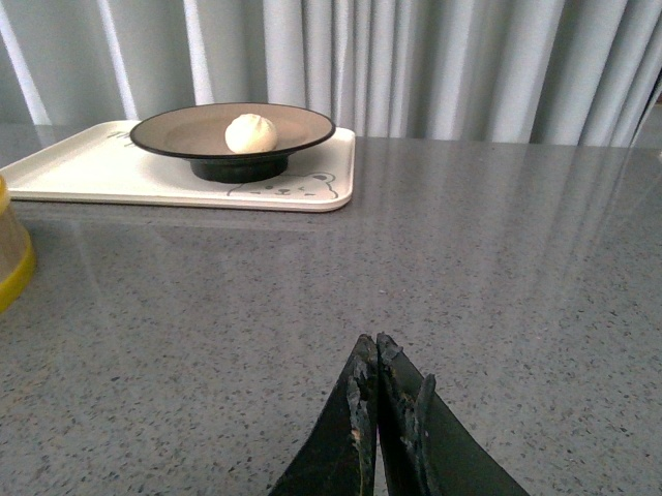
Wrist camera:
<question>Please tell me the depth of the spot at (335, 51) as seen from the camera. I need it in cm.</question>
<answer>56.2 centimetres.</answer>
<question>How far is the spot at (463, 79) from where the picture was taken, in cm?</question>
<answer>57.7 centimetres.</answer>
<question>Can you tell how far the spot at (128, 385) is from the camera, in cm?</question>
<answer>21.0 centimetres.</answer>
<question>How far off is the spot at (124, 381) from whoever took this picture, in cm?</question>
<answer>21.3 centimetres.</answer>
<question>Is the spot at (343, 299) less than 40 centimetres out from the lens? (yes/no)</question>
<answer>Yes.</answer>
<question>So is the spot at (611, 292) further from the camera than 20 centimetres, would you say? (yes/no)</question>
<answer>Yes.</answer>
